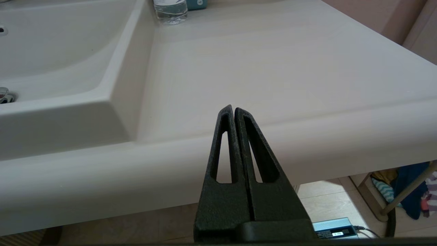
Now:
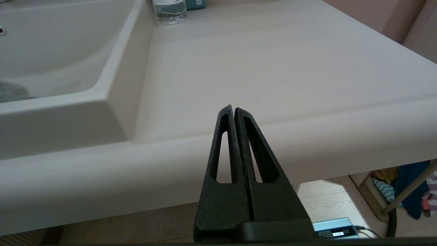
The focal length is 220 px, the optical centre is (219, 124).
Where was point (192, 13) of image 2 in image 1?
[193, 14]
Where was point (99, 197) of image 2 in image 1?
[101, 197]
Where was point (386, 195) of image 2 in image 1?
[385, 195]
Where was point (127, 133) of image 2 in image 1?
[130, 133]
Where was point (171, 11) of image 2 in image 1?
[172, 11]
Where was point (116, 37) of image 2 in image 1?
[117, 37]
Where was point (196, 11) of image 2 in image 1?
[197, 11]
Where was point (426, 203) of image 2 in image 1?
[425, 204]
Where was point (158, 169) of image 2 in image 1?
[160, 169]
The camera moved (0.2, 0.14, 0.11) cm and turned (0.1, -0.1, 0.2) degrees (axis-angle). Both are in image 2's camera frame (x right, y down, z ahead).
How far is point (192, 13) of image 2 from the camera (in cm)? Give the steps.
In image 1: (193, 14)
Lens distortion: small
Corrected for the turn = (193, 14) rotated by (-0.1, 0.1, -0.2) degrees = (193, 15)
Shift in y = 15 - 13 = 2 px, too small to triangulate
Depth ≈ 45.8 cm
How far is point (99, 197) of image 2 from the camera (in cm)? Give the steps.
In image 1: (101, 197)
Lens distortion: small
Corrected for the turn = (101, 197) rotated by (-0.1, 0.1, -0.2) degrees = (102, 198)
Shift in x = 102 - 99 = 3 px, too small to triangulate
Depth ≈ 19.8 cm
